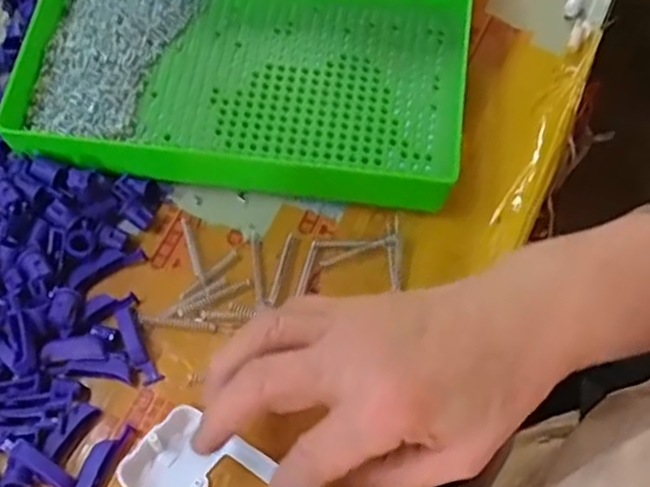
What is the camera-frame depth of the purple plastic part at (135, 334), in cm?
35.6
